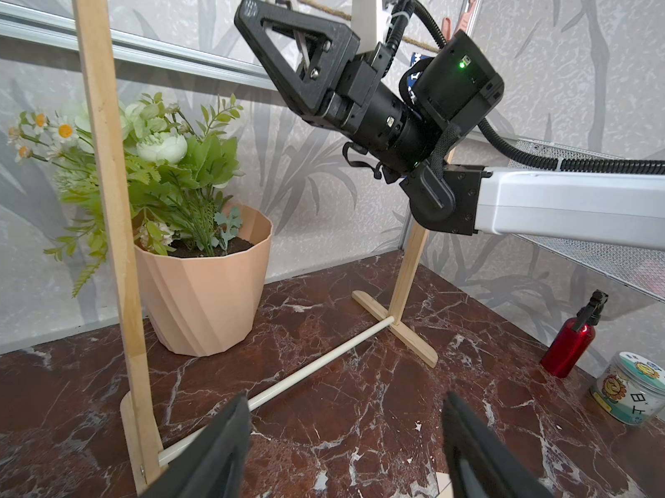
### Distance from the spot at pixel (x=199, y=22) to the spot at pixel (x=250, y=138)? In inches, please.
6.7 inches

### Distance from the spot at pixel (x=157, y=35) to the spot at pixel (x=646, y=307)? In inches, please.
37.6 inches

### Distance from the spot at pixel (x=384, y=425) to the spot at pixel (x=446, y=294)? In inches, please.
16.4 inches

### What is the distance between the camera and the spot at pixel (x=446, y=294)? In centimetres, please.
72.4 centimetres

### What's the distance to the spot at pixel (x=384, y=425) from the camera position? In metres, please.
0.399 metres

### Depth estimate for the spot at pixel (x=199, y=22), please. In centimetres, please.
41.7 centimetres

